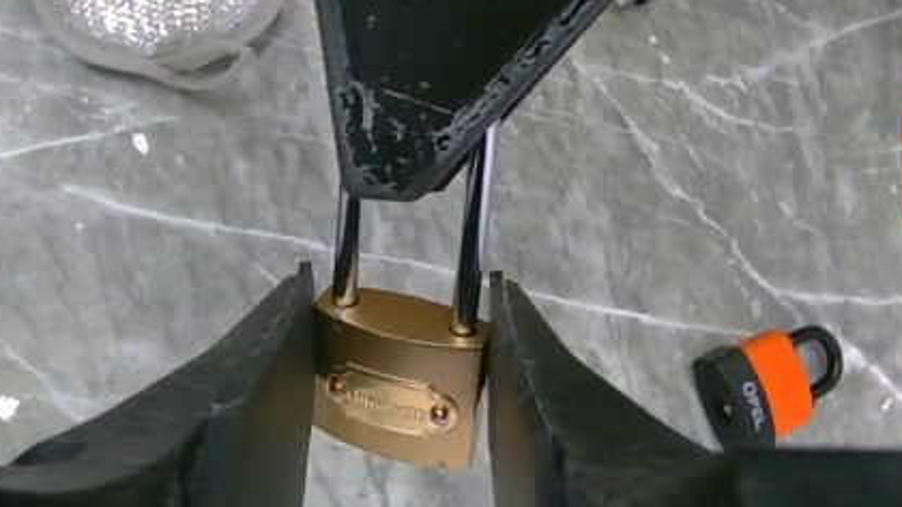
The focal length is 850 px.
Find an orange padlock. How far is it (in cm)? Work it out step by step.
Position in the image: (754, 385)
Endpoints: (757, 335), (790, 433)
Size in the image = sqrt((790 - 757)^2 + (433 - 335)^2) = 103 px
Actual size ≈ 4.3 cm
Distance from the camera = focal length * actual size / size in the image = 850 * 4.3 / 103 = 35.5 cm
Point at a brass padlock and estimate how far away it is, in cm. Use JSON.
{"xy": [398, 372], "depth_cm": 13.8}
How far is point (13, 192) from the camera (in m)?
0.309
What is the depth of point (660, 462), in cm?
7.3
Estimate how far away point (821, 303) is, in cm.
39.6
